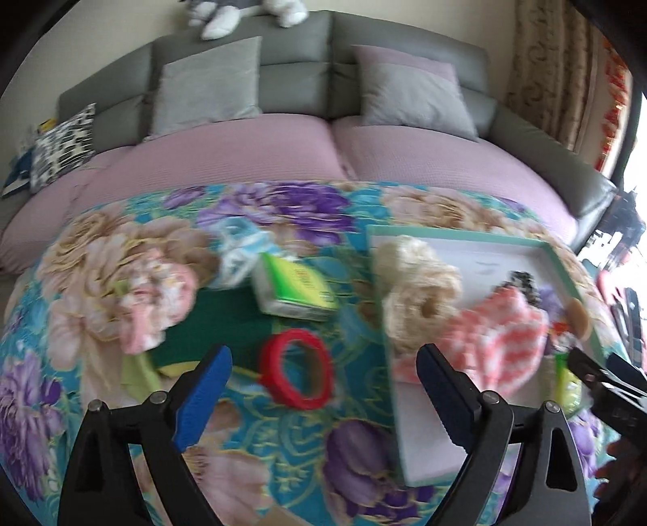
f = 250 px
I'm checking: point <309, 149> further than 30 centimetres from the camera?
Yep

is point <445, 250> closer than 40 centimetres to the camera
Yep

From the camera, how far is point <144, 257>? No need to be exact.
About 18 centimetres from the camera.

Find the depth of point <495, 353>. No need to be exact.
Close to 14 centimetres.

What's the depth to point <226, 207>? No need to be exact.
Depth: 31 centimetres.

